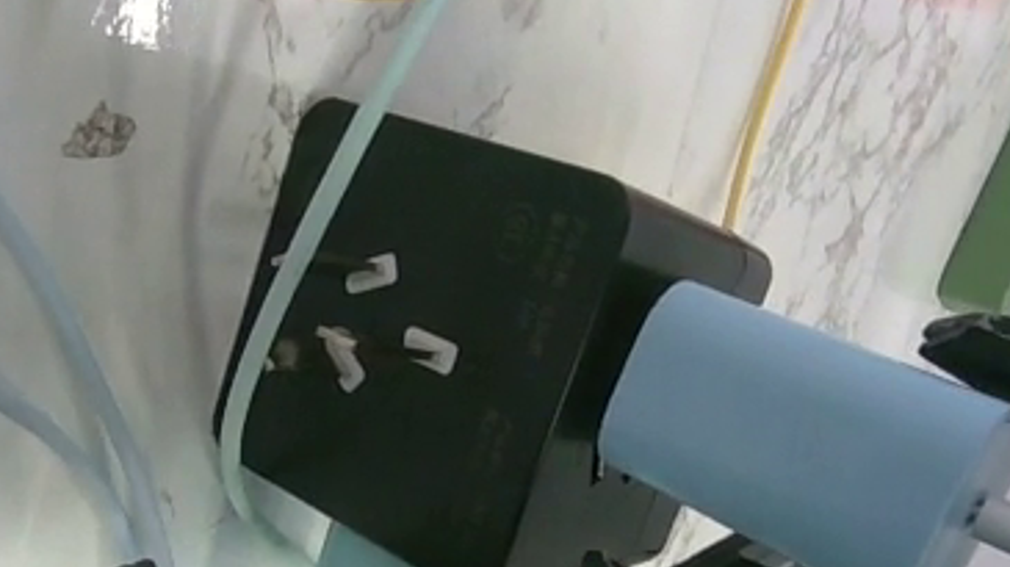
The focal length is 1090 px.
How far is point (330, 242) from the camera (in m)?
0.163
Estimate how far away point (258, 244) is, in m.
0.173
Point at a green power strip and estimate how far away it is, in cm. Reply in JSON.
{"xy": [1008, 233], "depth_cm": 48.8}
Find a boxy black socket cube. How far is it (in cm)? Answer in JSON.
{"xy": [535, 261], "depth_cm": 14.2}
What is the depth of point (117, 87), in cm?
14.3
